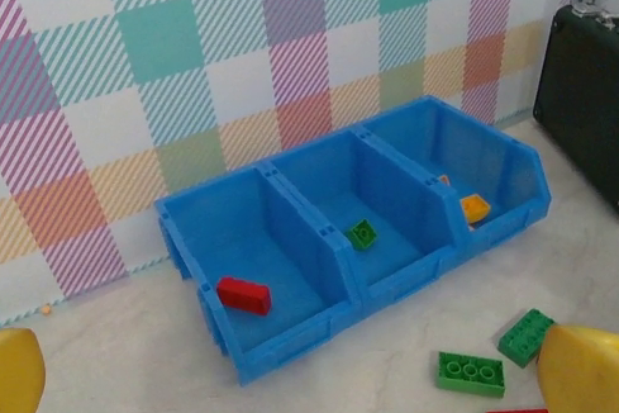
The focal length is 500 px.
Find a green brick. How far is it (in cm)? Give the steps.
Pixel: (462, 374)
Edge pixels: (438, 370), (505, 379)
Size in the image = √((505 − 438)² + (379 − 370)²) = 68 px
Actual size ≈ 6.4 cm
Depth = focal length × actual size ÷ size in the image = 500 × 6.4 ÷ 68 = 47.1 cm
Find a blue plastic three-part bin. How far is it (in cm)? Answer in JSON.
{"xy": [271, 222], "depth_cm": 68.9}
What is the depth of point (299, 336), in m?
0.517
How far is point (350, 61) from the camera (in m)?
0.718
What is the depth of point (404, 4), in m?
0.715
